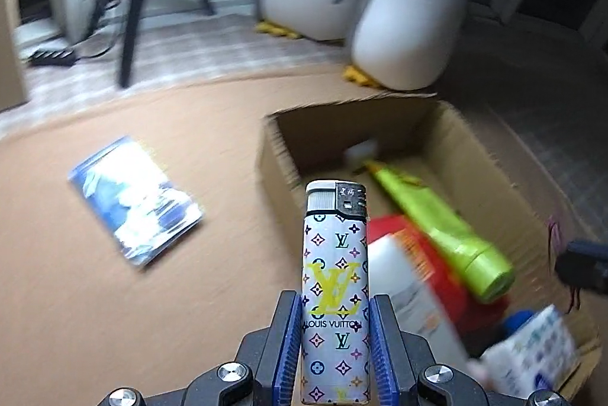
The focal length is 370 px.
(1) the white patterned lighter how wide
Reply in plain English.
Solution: Approximately 2.2 centimeters.
